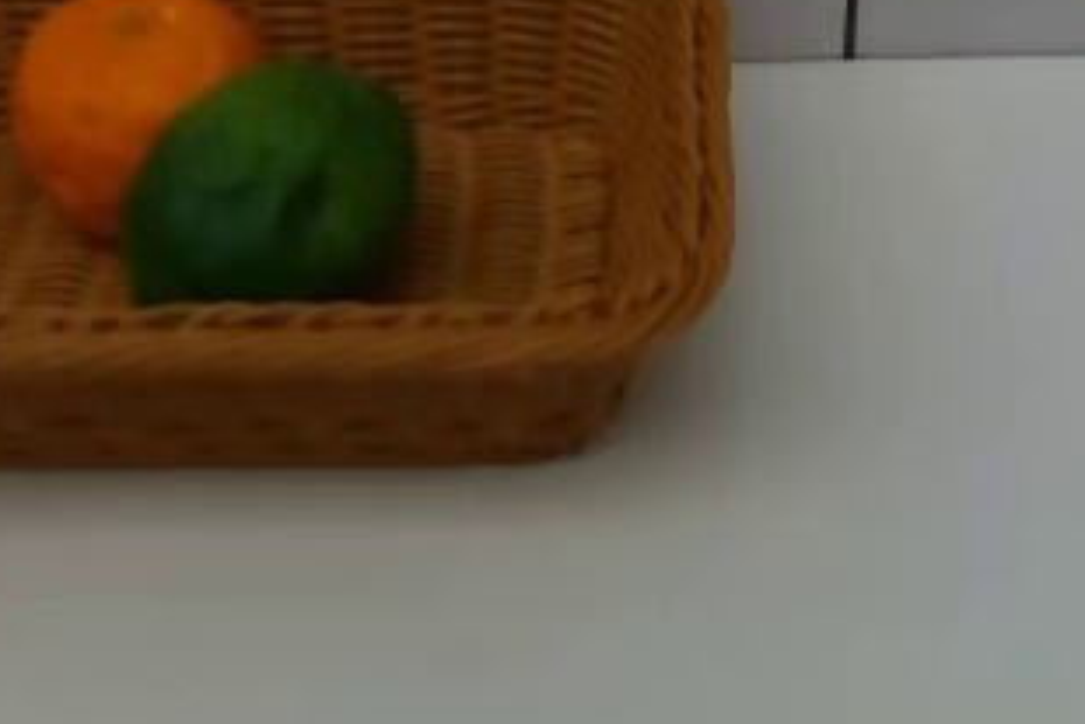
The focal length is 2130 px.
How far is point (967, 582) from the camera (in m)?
0.52
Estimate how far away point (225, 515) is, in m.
0.54
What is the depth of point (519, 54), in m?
0.64
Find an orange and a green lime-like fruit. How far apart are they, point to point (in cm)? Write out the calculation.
Orange: at (120, 54), depth ≈ 57.5 cm
Green lime-like fruit: at (267, 194), depth ≈ 52.2 cm
Difference across the image ≈ 6.8 cm
Depth difference = 57.5 - 52.2 = 5.3 cm
Total distance = √(difference across the image² + depth difference²) = √(6.8² + 5.3²) = 8.6 cm
